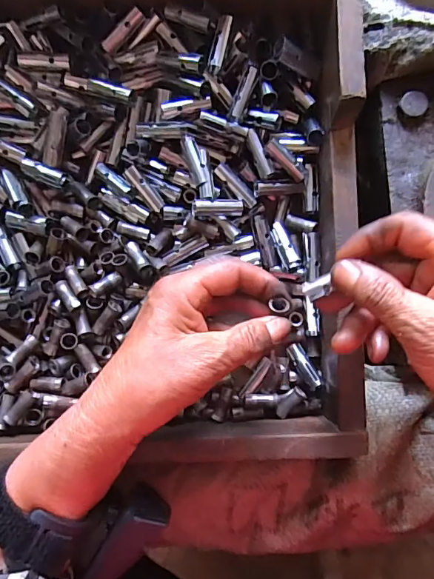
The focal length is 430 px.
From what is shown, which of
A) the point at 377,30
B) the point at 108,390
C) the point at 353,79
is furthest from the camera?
the point at 377,30

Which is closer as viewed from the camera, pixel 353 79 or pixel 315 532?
pixel 353 79

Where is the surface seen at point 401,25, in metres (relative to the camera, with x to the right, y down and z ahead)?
(0.127, -0.183, 0.296)

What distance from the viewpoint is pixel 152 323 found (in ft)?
0.768

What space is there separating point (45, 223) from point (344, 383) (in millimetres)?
243

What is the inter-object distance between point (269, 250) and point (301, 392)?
0.361ft

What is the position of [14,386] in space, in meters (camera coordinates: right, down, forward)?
(-0.144, 0.069, 0.305)

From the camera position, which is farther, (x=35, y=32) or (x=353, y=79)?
(x=35, y=32)

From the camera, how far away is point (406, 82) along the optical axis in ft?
0.995

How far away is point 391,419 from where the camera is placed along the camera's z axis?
311mm

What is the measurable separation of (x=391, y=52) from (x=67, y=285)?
0.928ft

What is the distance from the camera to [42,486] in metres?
0.225

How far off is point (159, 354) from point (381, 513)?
0.691 ft

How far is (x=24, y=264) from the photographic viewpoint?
32.8 centimetres

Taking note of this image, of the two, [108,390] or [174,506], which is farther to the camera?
[174,506]

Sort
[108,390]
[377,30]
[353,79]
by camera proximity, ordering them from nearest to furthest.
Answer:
[108,390], [353,79], [377,30]

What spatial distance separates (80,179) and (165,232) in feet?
0.257

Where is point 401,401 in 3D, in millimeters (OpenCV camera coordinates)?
(135, 82, 314)

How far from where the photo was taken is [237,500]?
12.98 inches

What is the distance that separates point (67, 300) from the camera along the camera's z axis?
1.009 feet

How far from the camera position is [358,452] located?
28.3 cm

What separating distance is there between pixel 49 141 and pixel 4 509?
0.239m

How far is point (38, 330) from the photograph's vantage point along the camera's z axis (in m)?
0.320
